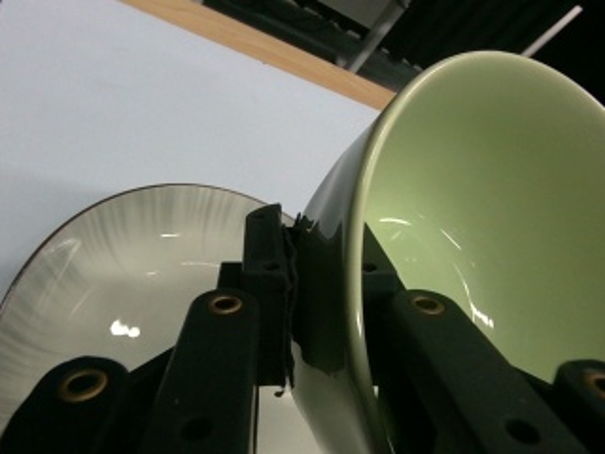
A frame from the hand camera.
Measured point to point, the bowl at [515, 218] and the plate at [106, 284] are 17.9 cm apart.
The spot at pixel [120, 330] lies at a distance from the spot at pixel [416, 44] of about 249.7 cm.
From the lens, the bowl at [515, 218] is about 18.2 cm away.
Seen from the camera, the spot at pixel [27, 322] lies at a depth of 13.9 cm.
